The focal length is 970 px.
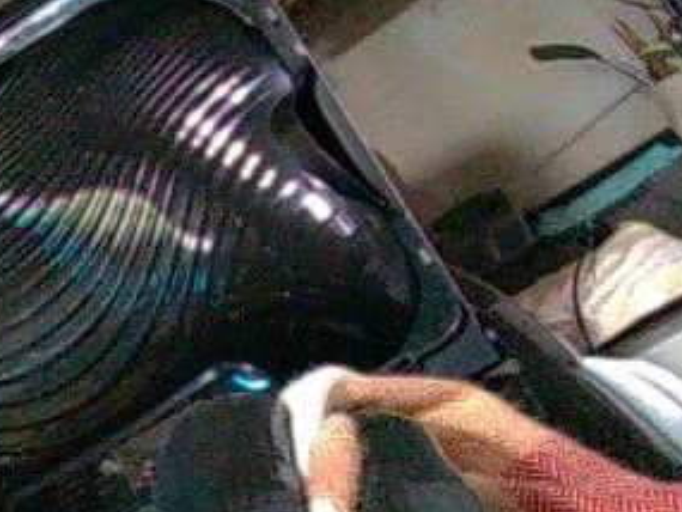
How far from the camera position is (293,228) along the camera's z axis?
63.0 cm

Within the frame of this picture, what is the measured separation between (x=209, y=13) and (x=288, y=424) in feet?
2.017

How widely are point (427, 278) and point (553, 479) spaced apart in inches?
21.42

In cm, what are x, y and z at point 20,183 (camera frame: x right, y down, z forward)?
(-22.5, -5.1, 66.5)

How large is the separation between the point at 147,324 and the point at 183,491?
0.589 metres

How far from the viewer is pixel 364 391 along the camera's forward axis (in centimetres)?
9.6

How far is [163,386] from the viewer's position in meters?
0.660

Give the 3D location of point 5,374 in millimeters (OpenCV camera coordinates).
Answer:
(-239, 84, 665)

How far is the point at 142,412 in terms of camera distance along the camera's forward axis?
669 millimetres

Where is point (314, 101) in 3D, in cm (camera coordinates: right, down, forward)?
(-2.0, -10.2, 66.0)

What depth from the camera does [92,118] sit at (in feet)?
2.163

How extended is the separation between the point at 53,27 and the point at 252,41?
0.147 m

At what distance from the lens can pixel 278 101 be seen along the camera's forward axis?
65.1 centimetres

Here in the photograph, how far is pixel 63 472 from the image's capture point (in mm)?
678

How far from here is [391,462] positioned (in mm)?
78

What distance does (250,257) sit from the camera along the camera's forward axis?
2.081 ft
